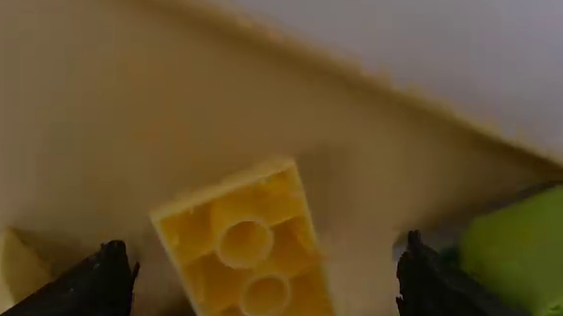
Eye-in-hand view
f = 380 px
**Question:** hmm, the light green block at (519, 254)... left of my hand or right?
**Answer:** Should be right.

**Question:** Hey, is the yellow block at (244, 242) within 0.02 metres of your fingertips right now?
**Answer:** Yes

